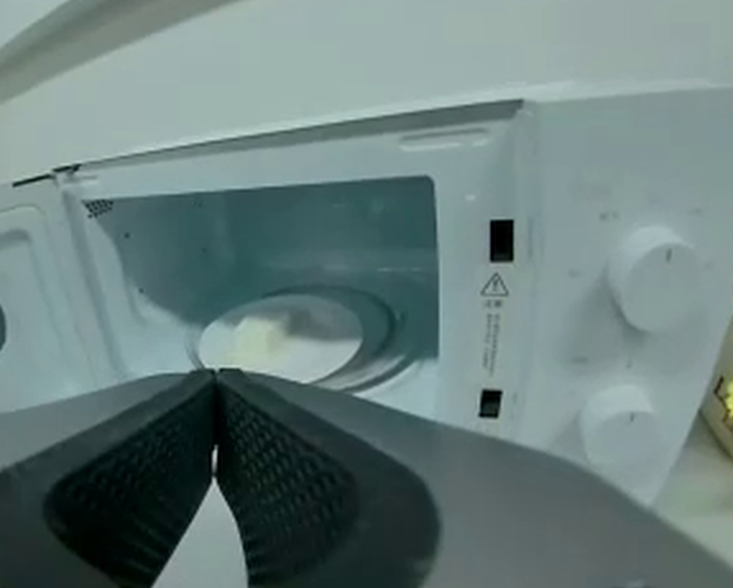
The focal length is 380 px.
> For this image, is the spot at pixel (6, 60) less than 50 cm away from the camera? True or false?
false
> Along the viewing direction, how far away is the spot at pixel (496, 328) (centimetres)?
about 23 cm
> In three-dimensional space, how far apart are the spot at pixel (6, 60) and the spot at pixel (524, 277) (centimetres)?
about 184 cm
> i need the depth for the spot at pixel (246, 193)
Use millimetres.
about 511 mm
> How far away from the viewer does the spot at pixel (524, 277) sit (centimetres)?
about 20 cm
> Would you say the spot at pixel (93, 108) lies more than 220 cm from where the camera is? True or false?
false
